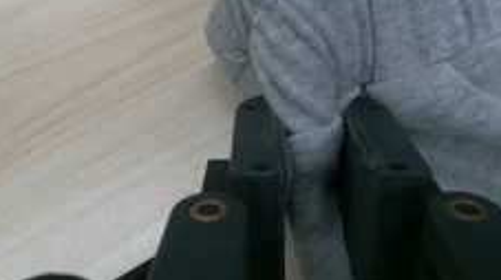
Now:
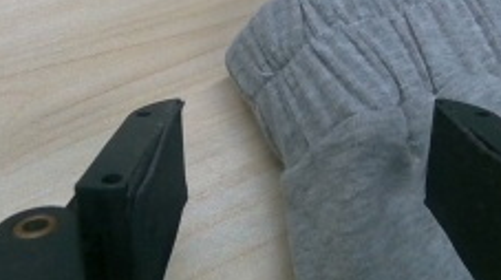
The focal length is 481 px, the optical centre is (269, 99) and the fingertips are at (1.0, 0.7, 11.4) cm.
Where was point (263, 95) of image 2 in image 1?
[245, 81]
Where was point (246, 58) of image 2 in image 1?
[221, 38]
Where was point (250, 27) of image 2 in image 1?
[217, 2]
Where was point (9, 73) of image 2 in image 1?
out of view
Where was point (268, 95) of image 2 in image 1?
[248, 82]
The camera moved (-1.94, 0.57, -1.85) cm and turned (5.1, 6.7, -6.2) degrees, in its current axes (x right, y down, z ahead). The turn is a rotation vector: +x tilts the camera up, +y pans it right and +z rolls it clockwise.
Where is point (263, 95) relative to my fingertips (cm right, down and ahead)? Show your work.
Same point in image 1: (245, 81)
Lens distortion: small
Corrected for the turn = (245, 81) rotated by (-5.1, -6.7, 6.2) degrees = (188, 118)
Disparity in x = 188 - 263 = -75 px
Pixels from centre = 188 - 269 = -81 px
Depth = (focal length * move right - pixels from centre * move ahead) / disparity = (481 * (-1.94) - (-81) * (-1.85)) / (-75) = (-933.14 - 149.85) / (-75) = -1082.99 / (-75) = 14.4 cm
Right of the camera = (x - centre x) * depth / focal length = (263 - 269) * 14.4 / 481 = -0.2 cm
Down from the camera = (y - centre y) * depth / focal length = (95 - 99) * 14.4 / 481 = -0.1 cm
Offset = (right, down, depth) - fingertips = (-0.2, -0.1, 14.4) - (1.0, 0.7, 11.4) = (-1.2, -0.8, 3.0) cm
Between the fingers? no
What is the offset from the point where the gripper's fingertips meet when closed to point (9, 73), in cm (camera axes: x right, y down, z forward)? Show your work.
Same point in image 1: out of view, so can't triangulate
Estimated depth ≈ 14.9 cm
Right of the camera = (x - centre x) * depth / focal length = (9 - 269) * 14.9 / 481 = -8.1 cm
Down from the camera = (y - centre y) * depth / focal length = (73 - 99) * 14.9 / 481 = -0.8 cm
Offset = (right, down, depth) - fingertips = (-8.1, -0.8, 14.9) - (1.0, 0.7, 11.4) = (-9.1, -1.5, 3.5) cm
Between the fingers? no
